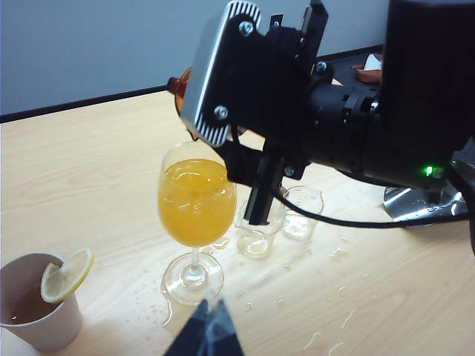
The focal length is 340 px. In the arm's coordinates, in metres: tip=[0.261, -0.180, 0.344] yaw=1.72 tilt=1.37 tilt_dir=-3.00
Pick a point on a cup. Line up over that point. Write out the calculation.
Cup: at (47, 325)
Spot straight below the gripper: below the picture
Gap right in the picture ≈ -0.157 m
Gap up in the picture ≈ 0.096 m
Picture right, in the arm's axes = (cos(yaw), sin(yaw)) = (cos(1.72), sin(1.72)) = (-0.149, 0.989)
Picture up, in the arm's axes = (-sin(yaw), cos(yaw)) = (-0.989, -0.149)
Move = gap right * picture right + gap up * picture up = -0.157 * (-0.149, 0.989) + 0.096 * (-0.989, -0.149) = (-0.072, -0.170) m
New position = tip + move = (0.261, -0.180) + (-0.072, -0.170) = (0.189, -0.350) m
Distance to move = sqrt((-0.072)^2 + (-0.170)^2) = 0.185 m
Already lined up (within 0.02 m)? 0.185 >= 0.02, so no
